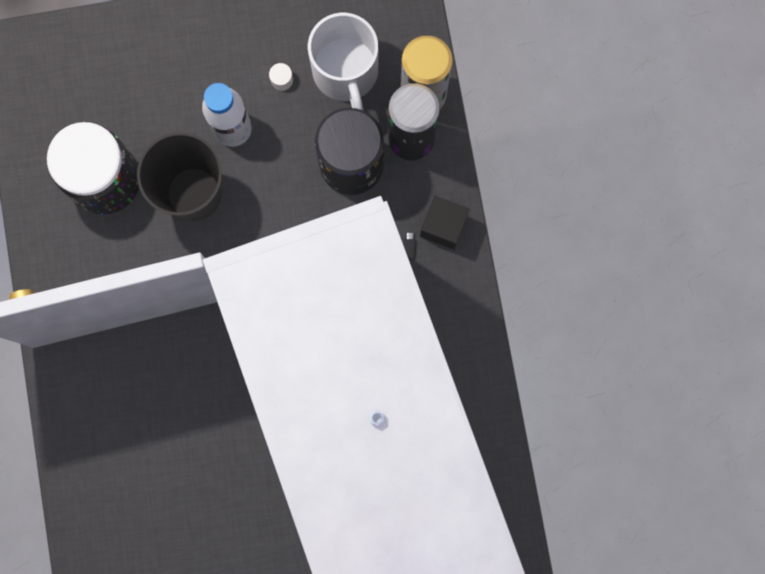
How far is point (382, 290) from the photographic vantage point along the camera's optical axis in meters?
1.17

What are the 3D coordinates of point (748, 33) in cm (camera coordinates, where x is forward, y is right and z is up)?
(238.9, 70.6, 49.0)

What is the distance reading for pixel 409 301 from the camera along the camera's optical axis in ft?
3.83

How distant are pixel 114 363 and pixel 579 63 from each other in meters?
1.30

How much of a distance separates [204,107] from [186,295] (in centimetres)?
20.6

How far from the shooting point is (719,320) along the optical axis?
7.593 feet

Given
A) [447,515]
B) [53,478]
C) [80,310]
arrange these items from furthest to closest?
[53,478] > [80,310] > [447,515]

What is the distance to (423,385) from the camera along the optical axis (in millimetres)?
1155

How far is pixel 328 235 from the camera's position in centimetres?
117.5

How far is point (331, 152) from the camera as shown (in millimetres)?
1318

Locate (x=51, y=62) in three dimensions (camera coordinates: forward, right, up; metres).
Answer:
(1.445, -0.386, 0.262)

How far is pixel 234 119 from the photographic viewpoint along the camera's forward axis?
1.34 metres

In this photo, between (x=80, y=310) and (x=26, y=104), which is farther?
(x=26, y=104)

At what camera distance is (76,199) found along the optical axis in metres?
1.34

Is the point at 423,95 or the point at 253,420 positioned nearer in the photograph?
the point at 423,95

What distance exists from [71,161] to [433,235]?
0.40 meters

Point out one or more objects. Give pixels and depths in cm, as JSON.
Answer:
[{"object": "can", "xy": [350, 151], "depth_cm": 131.8}, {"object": "cube", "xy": [444, 222], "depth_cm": 137.6}]

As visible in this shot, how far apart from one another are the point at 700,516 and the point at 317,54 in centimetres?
126.2
